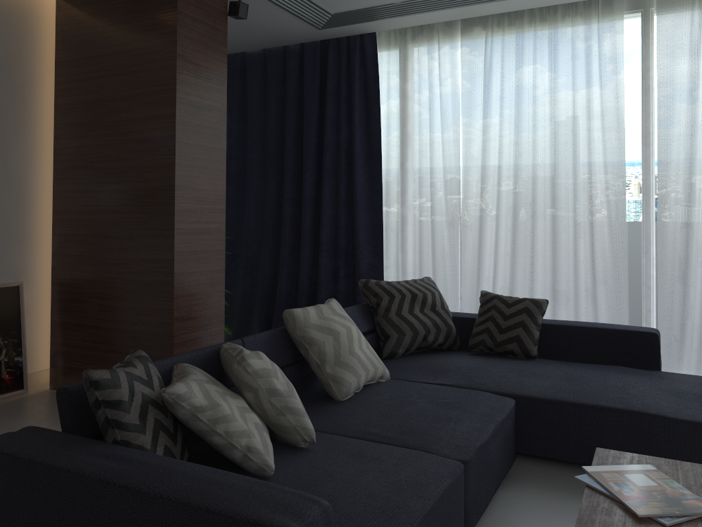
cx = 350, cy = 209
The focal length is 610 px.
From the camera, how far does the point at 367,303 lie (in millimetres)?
3571

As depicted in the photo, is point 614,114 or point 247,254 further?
point 247,254

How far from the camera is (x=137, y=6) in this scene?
11.9 ft

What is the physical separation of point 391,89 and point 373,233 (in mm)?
1131

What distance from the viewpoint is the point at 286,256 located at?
4.99 meters

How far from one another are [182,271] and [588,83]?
2.86 metres

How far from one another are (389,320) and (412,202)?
139 cm

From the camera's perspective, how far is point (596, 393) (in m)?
2.74

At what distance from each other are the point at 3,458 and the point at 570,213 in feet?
11.7

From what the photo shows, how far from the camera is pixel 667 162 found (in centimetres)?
379

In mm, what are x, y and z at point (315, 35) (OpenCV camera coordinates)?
(-278, -1368, 4765)

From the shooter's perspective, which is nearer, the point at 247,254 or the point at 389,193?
the point at 389,193

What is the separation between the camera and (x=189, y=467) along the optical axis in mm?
1418

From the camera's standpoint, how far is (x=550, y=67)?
13.6ft

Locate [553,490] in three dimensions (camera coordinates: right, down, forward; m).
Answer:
(0.82, 1.14, 2.46)

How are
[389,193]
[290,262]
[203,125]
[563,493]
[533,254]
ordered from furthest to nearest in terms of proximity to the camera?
1. [290,262]
2. [389,193]
3. [533,254]
4. [203,125]
5. [563,493]

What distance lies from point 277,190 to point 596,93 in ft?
8.43

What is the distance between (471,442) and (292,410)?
0.67 metres

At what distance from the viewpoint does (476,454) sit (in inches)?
83.8

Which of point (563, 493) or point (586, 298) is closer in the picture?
point (563, 493)

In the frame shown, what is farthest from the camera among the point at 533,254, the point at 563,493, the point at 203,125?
the point at 533,254

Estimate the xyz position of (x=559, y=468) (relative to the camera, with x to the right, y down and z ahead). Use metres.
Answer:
(0.93, 1.15, 2.68)

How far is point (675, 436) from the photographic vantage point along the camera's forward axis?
8.14ft
